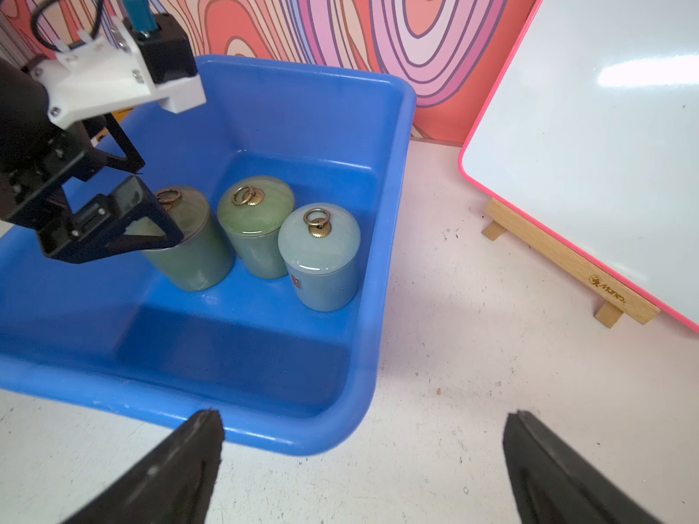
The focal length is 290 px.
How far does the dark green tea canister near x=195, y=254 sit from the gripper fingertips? 277 mm
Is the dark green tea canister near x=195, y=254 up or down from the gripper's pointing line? down
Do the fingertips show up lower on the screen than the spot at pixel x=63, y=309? yes
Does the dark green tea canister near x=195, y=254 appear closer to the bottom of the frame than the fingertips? no
